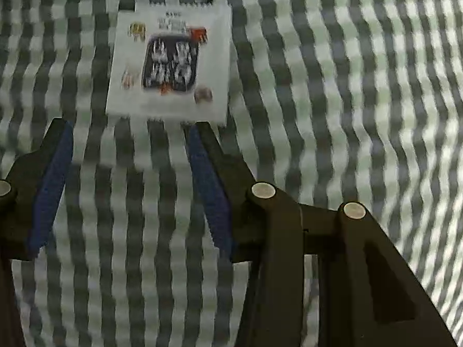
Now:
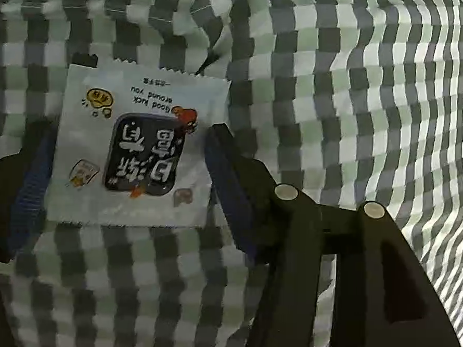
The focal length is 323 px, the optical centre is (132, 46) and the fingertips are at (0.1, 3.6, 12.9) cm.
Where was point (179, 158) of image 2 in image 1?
[196, 65]
